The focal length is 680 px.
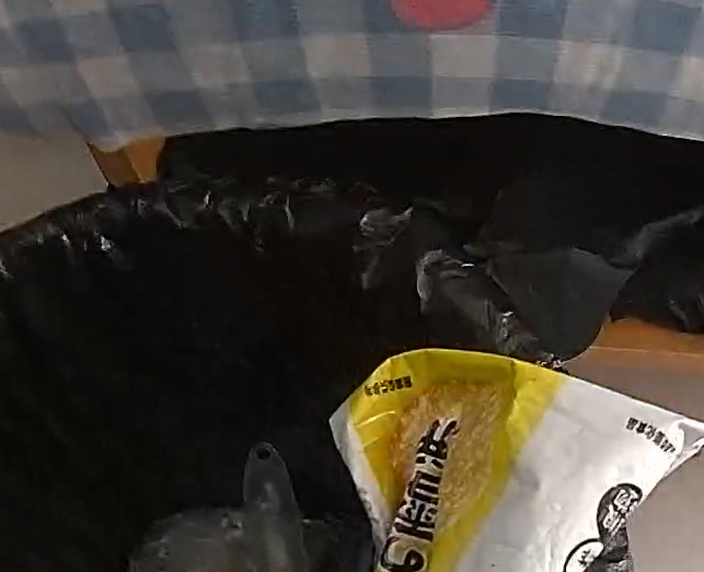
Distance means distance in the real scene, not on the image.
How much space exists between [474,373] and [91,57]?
124 mm

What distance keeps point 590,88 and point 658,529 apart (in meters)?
0.33

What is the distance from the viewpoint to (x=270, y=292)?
0.728ft

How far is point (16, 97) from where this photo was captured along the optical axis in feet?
0.57

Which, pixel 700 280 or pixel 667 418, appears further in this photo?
pixel 700 280

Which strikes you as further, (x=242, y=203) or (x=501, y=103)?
(x=242, y=203)

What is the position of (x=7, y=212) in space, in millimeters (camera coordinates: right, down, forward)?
(-159, -39, 283)

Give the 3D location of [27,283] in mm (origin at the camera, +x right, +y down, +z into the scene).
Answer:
(-115, -4, 220)

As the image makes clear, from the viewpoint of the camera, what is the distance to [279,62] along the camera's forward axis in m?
0.16

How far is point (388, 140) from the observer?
281 millimetres

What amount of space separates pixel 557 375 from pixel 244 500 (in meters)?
0.27

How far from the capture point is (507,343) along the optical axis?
6.56 inches

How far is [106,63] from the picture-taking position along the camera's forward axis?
0.16 m

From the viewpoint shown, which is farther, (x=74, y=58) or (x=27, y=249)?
(x=27, y=249)

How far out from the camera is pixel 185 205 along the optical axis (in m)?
0.21

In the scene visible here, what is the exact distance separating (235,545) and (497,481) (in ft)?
0.95

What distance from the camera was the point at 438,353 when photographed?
0.384 feet

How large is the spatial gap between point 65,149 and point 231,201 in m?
0.09

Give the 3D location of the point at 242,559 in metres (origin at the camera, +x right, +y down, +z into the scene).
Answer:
(-0.062, 0.145, 0.340)

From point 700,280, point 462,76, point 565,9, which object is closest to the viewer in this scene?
point 565,9

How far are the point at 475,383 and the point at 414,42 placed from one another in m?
0.08

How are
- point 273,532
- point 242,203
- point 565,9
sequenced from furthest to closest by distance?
point 273,532 > point 242,203 > point 565,9

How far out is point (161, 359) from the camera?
10.37 inches
